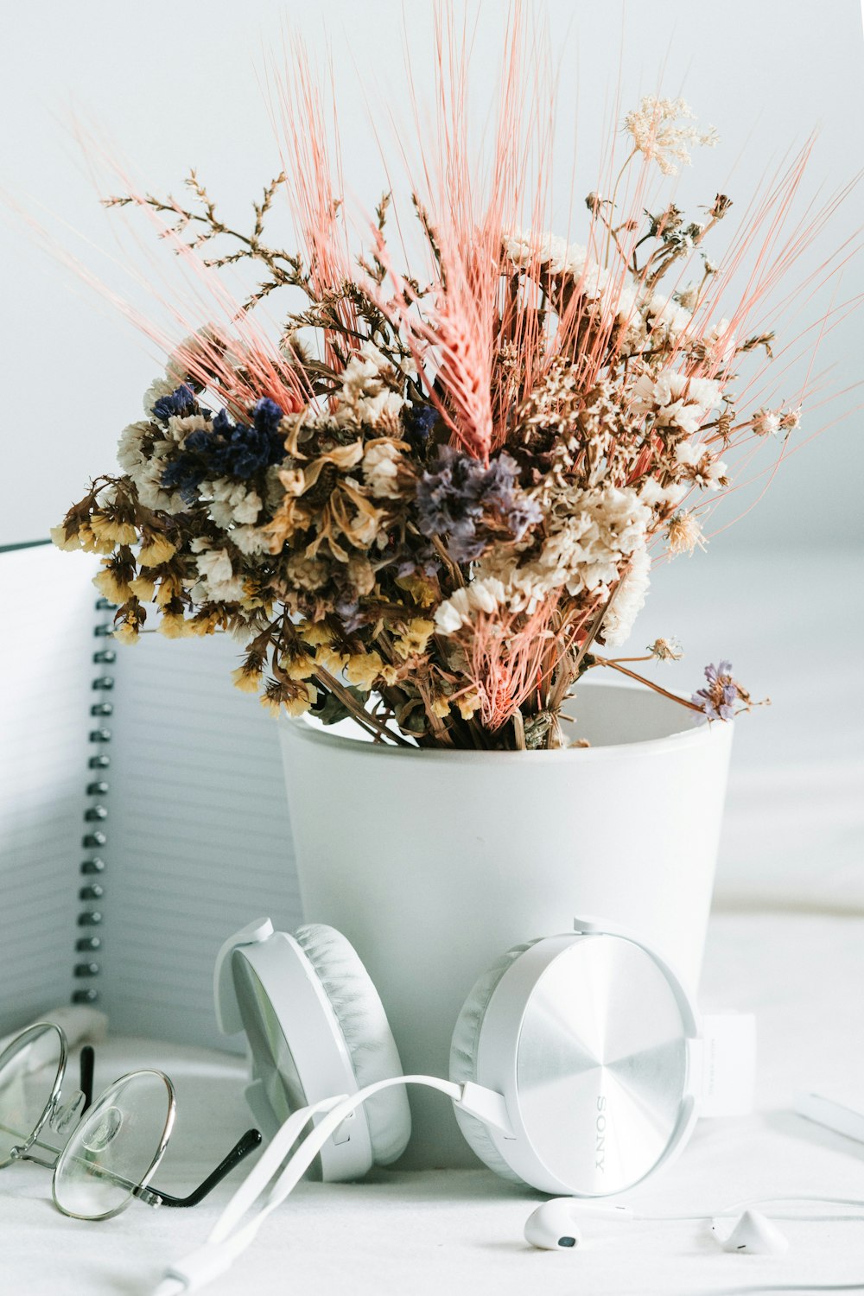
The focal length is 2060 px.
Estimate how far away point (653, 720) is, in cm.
70.8
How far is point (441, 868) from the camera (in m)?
0.617
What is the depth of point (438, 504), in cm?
54.9
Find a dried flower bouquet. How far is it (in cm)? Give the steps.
Position in the image: (447, 435)
Edge pixels: (121, 637), (804, 155)
Apparent size = √((804 − 121)² + (637 − 155)²) = 836 px
Physical size ≈ 23.9 cm
Distance = focal length × physical size ÷ apparent size = 2060 × 23.9 ÷ 836 = 58.9 cm
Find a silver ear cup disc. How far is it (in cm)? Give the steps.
Position in the image: (602, 1065)
Edge pixels: (597, 1195), (605, 936)
Apparent size = √((605 − 597)² + (1195 − 936)²) = 259 px
Physical size ≈ 7.6 cm
Distance = focal length × physical size ÷ apparent size = 2060 × 7.6 ÷ 259 = 60.4 cm
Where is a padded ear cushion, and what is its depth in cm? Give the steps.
Position in the image: (362, 1034)
Edge pixels: (320, 923), (401, 1153)
Apparent size = √((401 − 320)² + (1153 − 923)²) = 244 px
Physical size ≈ 7.3 cm
Distance = focal length × physical size ÷ apparent size = 2060 × 7.3 ÷ 244 = 61.6 cm
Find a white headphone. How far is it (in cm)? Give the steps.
Position in the image: (514, 1067)
Edge pixels: (219, 1024), (752, 1083)
Apparent size = √((752 − 219)² + (1083 − 1024)²) = 536 px
Physical size ≈ 15.8 cm
Distance = focal length × physical size ÷ apparent size = 2060 × 15.8 ÷ 536 = 60.7 cm
